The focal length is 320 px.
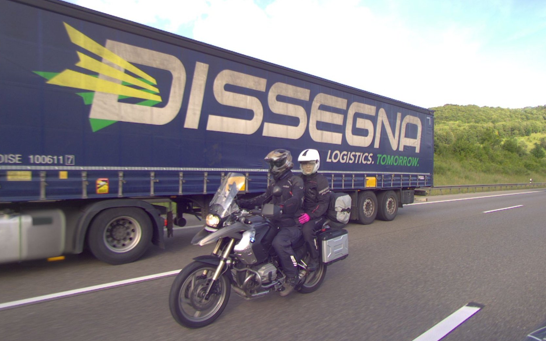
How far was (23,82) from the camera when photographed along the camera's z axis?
4623 mm

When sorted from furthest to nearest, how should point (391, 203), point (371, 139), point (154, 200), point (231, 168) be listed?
point (391, 203)
point (371, 139)
point (154, 200)
point (231, 168)

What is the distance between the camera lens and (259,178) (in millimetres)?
7224

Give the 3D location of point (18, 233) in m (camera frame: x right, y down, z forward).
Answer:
(-3.56, 0.85, 4.58)

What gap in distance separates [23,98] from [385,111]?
9292 mm

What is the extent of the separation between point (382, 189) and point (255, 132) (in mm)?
6126

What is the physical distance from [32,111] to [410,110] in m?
10.9

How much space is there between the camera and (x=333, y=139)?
8.83 meters

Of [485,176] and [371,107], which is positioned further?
[485,176]

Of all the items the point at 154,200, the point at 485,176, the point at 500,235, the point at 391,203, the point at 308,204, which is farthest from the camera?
the point at 485,176

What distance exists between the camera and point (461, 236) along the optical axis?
8068 mm

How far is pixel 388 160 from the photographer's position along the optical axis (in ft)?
34.7

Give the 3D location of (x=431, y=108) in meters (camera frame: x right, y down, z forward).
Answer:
(6.07, -2.29, 12.36)

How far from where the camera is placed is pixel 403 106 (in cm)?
1125

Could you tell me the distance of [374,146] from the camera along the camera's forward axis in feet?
33.1

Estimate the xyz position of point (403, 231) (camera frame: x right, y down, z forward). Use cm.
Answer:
(353, 159, 866)

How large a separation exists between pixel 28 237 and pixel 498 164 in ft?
230

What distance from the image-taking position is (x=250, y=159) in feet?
23.2

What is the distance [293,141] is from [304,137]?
1.22ft

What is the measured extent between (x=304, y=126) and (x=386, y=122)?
3.71 metres

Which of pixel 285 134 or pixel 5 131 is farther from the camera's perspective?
pixel 285 134

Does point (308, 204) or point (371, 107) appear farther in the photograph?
point (371, 107)

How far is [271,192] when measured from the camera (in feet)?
12.4
